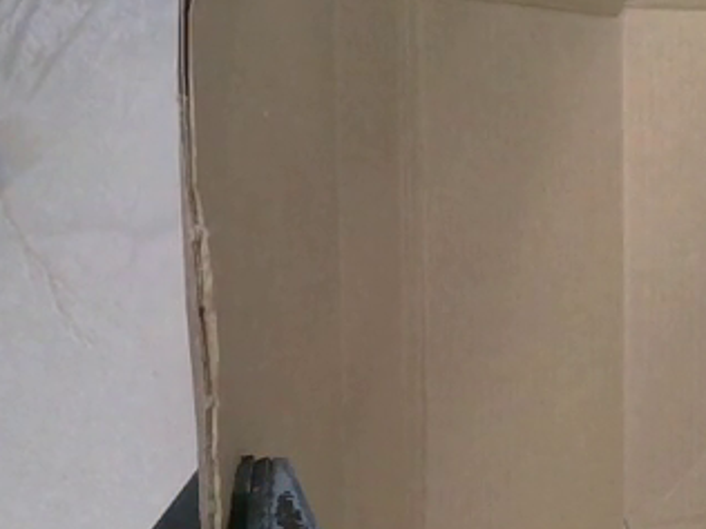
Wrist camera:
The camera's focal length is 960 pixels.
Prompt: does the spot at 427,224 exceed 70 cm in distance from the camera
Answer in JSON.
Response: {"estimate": false}

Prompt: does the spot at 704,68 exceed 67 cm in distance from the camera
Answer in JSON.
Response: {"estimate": false}

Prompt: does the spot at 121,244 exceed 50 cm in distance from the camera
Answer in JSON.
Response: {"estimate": false}

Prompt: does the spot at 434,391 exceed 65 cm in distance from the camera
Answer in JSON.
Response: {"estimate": false}

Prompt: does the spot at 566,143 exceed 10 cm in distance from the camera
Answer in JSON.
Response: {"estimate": true}

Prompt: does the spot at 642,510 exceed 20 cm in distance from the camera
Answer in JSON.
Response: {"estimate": true}

